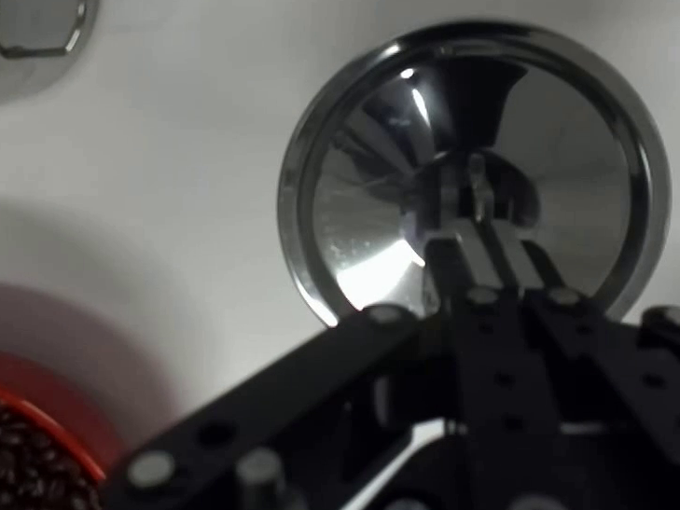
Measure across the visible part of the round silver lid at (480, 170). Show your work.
Real size ≈ 10.1 cm
Opposite edges: (280, 176), (666, 165)
Size in pixels = √((666 - 280)² + (176 - 165)²) = 386 px
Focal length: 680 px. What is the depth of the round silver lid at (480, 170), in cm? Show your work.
Distance from the camera = focal length × real size / size in pixels = 680 × 10.1 / 386 = 17.8 cm
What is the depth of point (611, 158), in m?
0.177
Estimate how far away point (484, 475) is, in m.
0.078
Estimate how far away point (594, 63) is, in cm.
17.2
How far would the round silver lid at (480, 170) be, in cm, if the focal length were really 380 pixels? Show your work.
Distance from the camera = focal length × real size / size in pixels = 380 × 10.1 / 386 = 9.9 cm
